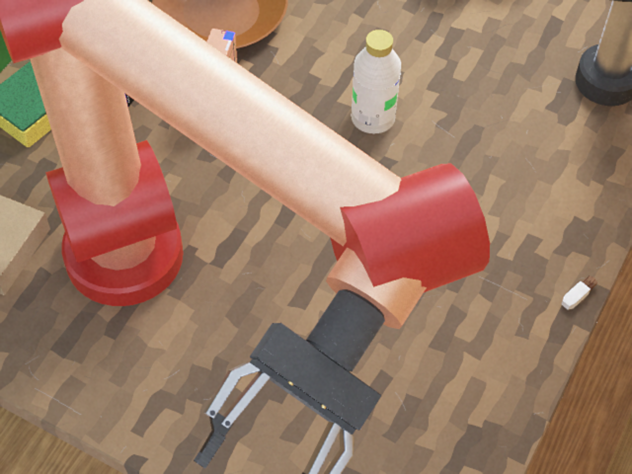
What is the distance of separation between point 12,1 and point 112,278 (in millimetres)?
380

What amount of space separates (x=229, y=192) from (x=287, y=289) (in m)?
0.149

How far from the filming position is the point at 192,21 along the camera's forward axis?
148.7cm

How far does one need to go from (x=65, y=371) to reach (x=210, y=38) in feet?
1.403

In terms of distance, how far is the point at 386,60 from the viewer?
51.42 inches

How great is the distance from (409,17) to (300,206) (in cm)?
60.2

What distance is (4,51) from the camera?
165.6cm

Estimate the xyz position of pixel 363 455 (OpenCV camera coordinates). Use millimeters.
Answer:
(49, 222, 1168)

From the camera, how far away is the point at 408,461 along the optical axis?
1.166 m

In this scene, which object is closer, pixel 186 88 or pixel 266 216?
pixel 186 88

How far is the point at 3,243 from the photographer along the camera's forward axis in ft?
4.140

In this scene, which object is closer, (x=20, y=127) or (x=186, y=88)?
(x=186, y=88)

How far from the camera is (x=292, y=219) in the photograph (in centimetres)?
132.5

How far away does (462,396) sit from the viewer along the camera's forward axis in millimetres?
1206

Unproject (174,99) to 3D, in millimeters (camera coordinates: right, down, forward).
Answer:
(-119, -115, 965)

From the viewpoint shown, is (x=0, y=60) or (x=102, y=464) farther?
(x=102, y=464)

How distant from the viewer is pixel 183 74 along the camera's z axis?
0.960 m

